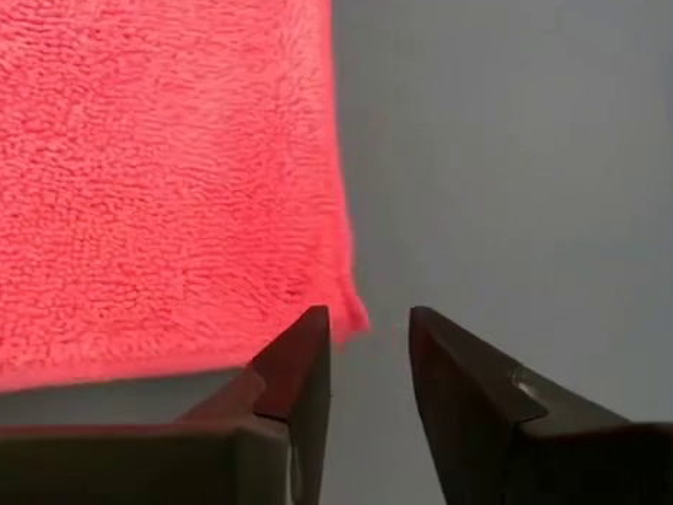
From the camera, how far is the towel at (x=105, y=235), in millimeters? Leave out the unit.
Answer: 118
Exercise: find the lateral displacement from the fingertips to the towel at (x=105, y=235). In millimeters, please. Leave out the unit. Positive means left.
Answer: +66
